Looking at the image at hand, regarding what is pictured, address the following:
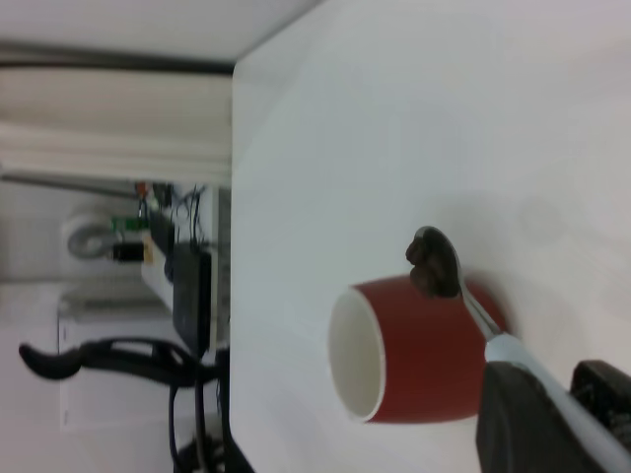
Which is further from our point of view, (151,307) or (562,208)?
(151,307)

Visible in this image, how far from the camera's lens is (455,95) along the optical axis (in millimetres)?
394

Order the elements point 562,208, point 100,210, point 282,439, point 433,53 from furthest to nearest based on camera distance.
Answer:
point 100,210
point 282,439
point 433,53
point 562,208

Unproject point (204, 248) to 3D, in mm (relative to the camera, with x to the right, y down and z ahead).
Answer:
(-245, 17, 1392)

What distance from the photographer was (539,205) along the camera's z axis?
12.92 inches

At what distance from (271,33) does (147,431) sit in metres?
2.389

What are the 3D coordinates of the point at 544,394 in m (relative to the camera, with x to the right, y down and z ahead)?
(0.041, 0.027, 0.107)

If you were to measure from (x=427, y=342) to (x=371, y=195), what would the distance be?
20.2 cm

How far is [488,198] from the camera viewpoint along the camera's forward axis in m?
0.367

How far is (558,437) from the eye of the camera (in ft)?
0.306

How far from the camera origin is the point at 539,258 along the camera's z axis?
329 mm

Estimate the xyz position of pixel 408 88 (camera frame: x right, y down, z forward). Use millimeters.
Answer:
(73, -114, 446)

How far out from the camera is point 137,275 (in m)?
2.607

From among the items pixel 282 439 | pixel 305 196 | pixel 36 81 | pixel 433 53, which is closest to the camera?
pixel 433 53

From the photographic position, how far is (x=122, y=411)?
2.656 m

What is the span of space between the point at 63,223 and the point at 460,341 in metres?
2.426

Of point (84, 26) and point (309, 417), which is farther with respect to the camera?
point (84, 26)

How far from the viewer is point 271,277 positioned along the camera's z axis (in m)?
0.751

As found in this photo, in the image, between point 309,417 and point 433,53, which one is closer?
point 433,53

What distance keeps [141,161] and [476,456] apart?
25.77 inches

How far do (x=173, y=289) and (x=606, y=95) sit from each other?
1.448 metres

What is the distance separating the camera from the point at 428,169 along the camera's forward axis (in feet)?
1.391

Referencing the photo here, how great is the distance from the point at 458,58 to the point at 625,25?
12.5 cm
